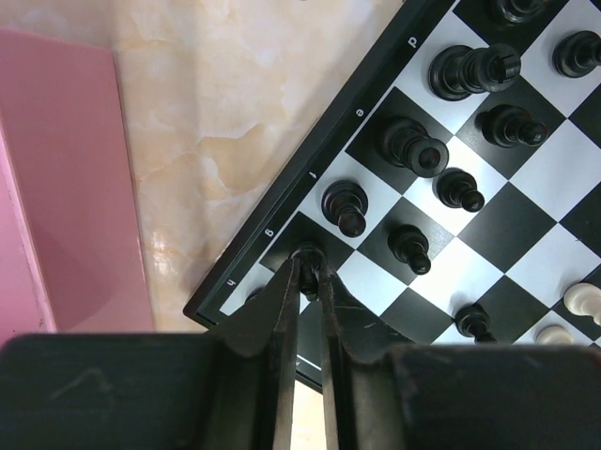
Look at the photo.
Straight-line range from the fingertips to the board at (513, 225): 0.093 m.
